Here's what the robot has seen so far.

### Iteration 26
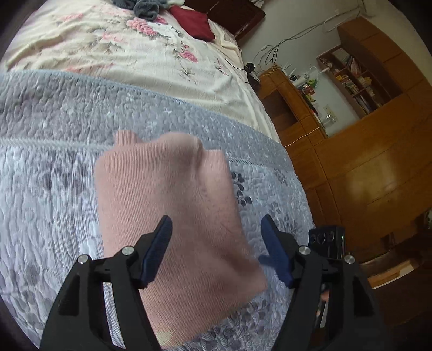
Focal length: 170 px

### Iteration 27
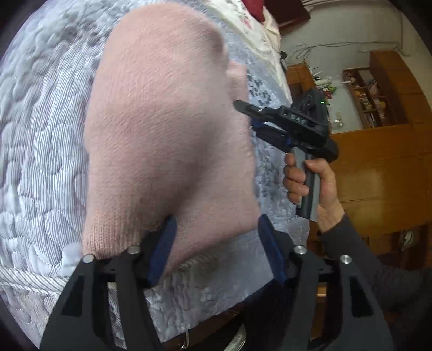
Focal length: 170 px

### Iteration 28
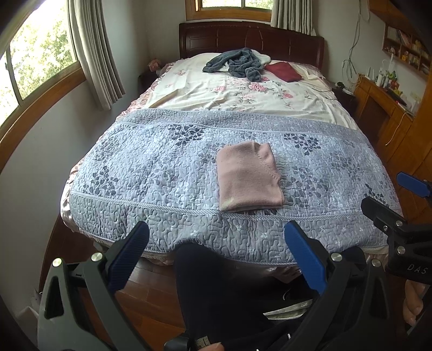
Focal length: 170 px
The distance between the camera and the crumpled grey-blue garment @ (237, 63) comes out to 128 cm.
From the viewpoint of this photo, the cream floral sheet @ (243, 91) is 111 cm away.
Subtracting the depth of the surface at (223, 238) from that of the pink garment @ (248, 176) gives 7 cm.
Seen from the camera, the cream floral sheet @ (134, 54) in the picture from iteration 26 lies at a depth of 33 cm.
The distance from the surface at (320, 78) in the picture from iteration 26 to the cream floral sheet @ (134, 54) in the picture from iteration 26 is 255 cm.
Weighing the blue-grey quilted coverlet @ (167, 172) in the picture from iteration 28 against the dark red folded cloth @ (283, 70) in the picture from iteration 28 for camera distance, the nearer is the blue-grey quilted coverlet.
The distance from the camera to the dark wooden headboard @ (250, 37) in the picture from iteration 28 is 140 cm.
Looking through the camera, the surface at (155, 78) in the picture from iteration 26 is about 33 cm away.
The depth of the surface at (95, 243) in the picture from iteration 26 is 15 cm.
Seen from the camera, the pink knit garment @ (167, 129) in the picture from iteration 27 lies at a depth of 9 cm.
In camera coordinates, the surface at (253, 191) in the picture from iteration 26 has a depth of 40 cm.
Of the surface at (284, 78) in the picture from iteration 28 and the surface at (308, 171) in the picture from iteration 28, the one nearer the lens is the surface at (308, 171) in the picture from iteration 28.
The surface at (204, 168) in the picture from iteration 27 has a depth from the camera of 14 cm.
